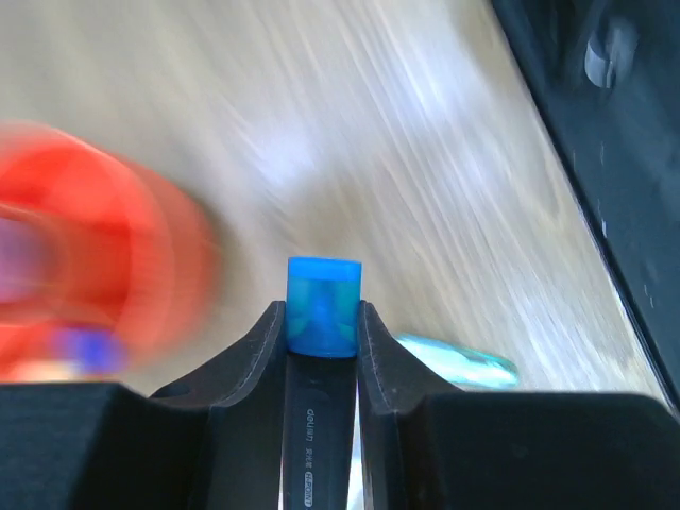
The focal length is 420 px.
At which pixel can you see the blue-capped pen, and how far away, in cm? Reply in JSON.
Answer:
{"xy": [324, 309], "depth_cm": 13.5}

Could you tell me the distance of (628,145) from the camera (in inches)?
11.31

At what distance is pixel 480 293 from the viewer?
29.9 centimetres

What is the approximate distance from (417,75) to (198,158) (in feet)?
0.61

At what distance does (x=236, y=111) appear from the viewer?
33.4cm

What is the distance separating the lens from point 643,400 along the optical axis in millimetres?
33

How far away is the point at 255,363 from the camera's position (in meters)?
0.09

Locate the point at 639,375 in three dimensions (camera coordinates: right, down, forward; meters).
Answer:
(0.202, 0.079, 0.280)

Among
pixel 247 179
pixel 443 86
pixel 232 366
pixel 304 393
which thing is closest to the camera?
pixel 232 366

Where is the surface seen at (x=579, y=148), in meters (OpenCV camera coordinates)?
(0.168, -0.079, 0.293)

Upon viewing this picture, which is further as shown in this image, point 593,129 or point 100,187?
point 593,129

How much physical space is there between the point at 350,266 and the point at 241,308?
0.21 metres

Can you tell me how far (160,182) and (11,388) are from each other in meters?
0.27

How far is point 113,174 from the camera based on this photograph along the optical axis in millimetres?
251

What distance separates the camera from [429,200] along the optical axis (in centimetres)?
30.7

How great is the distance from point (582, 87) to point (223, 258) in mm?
294

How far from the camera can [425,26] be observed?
1.028 ft

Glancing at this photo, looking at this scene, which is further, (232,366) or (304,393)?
(304,393)
